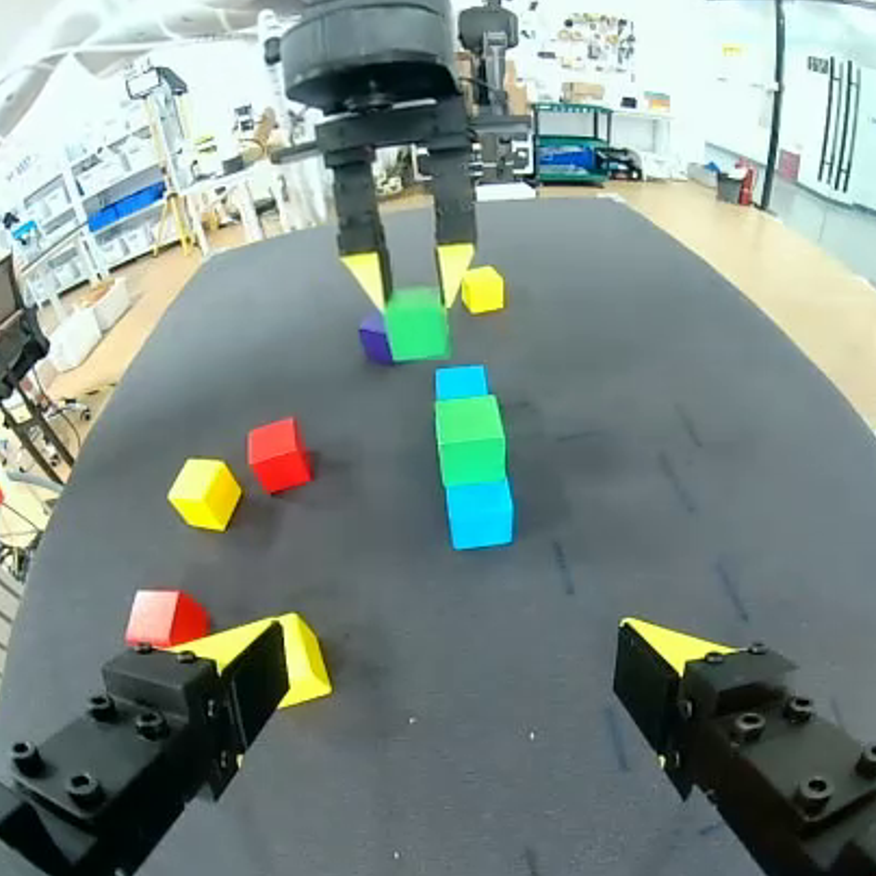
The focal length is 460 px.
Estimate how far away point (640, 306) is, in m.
0.39
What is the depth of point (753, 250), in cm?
241.1
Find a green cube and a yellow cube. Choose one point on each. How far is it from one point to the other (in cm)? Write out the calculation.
Green cube: pixel (469, 432), depth ~ 20.4 cm
Yellow cube: pixel (204, 493), depth ~ 22.9 cm
Offset in the image plane ~ 15.2 cm
Depth offset = 22.9 - 20.4 = 2.5 cm
Distance = sqrt(offset in the image plane**2 + depth offset**2) = sqrt(15.2**2 + 2.5**2) = 15.4 cm
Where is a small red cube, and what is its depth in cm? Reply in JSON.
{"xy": [276, 458], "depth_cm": 24.8}
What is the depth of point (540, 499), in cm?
25.1
